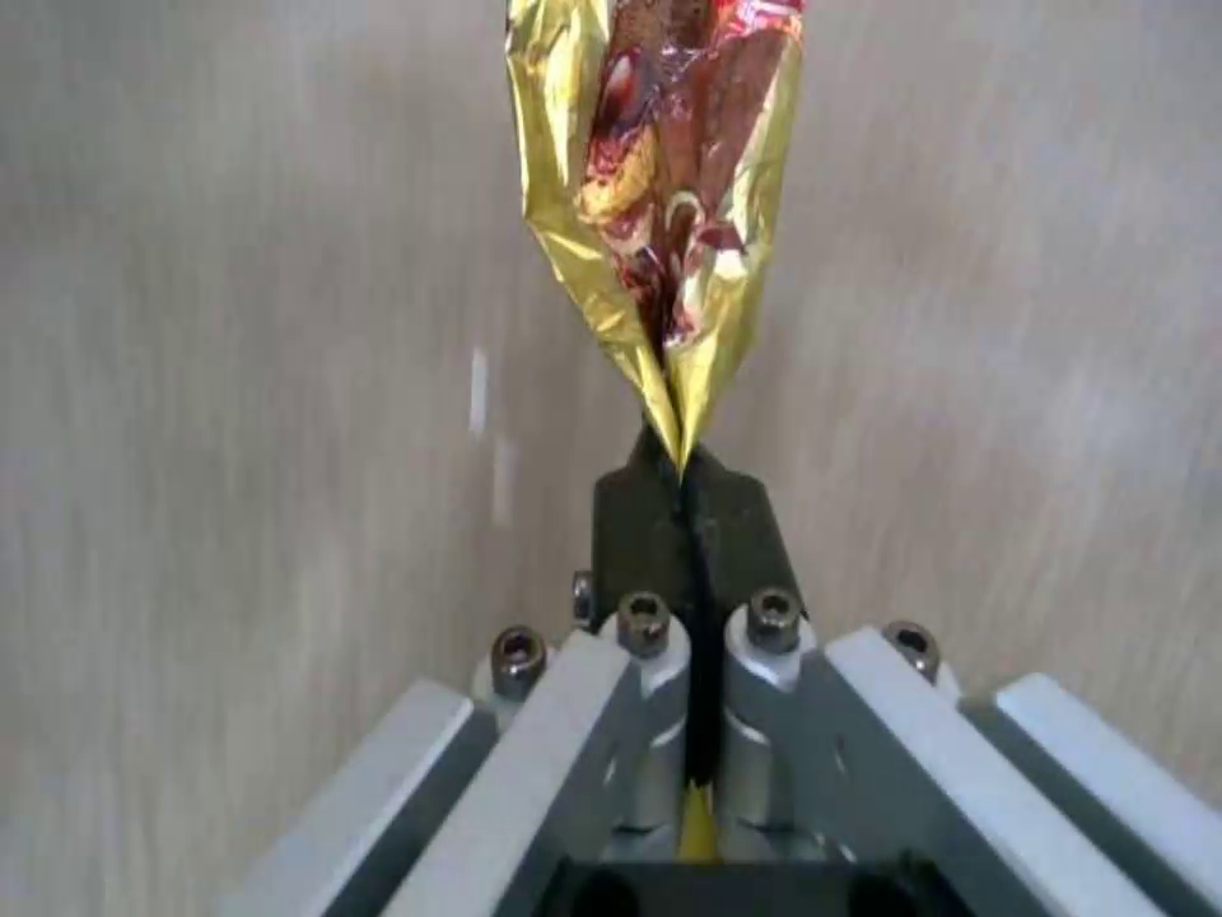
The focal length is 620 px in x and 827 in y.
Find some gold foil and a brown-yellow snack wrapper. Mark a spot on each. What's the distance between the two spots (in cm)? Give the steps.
Gold foil: at (554, 36), depth ~ 13.5 cm
Brown-yellow snack wrapper: at (587, 214), depth ~ 13.7 cm
Gap in the image plane ~ 3.0 cm
Depth gap = 13.7 - 13.5 = 0.2 cm
Distance = sqrt(gap in the image plane**2 + depth gap**2) = sqrt(3.0**2 + 0.2**2) = 3.0 cm
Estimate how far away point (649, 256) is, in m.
0.135
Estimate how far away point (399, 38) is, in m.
0.288
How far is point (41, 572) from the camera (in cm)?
19.4
